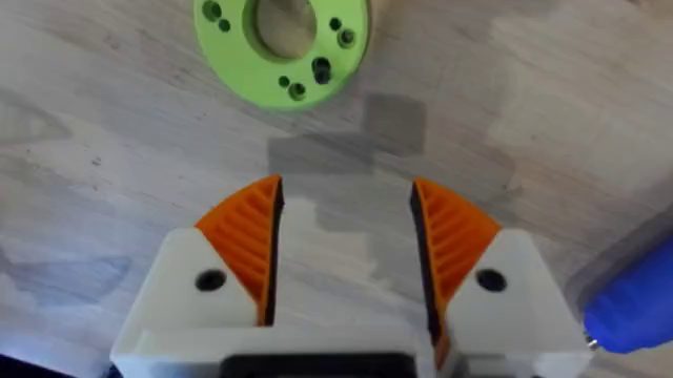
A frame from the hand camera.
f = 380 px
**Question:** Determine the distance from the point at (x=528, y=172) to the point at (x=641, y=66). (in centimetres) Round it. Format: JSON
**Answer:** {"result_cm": 8}

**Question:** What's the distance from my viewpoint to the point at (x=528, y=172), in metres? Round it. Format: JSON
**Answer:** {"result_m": 0.25}

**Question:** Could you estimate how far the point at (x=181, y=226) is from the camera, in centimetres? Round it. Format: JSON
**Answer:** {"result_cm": 28}

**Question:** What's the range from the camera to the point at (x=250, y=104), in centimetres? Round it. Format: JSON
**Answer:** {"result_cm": 24}

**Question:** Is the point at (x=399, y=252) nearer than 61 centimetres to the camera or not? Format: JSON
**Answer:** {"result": true}

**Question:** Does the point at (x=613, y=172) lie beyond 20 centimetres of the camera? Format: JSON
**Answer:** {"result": true}

